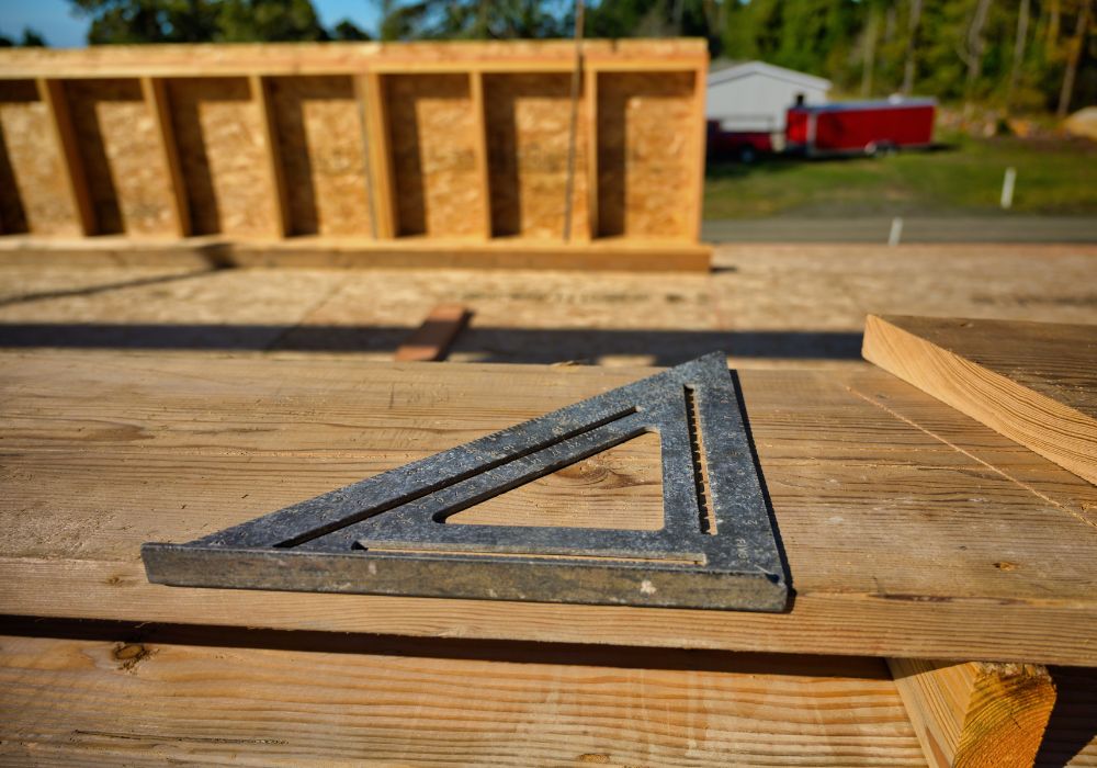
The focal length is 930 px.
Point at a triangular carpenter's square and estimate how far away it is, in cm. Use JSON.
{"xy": [528, 558], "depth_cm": 25.6}
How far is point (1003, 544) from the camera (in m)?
0.262
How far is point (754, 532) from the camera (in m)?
0.262
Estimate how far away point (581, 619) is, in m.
0.258
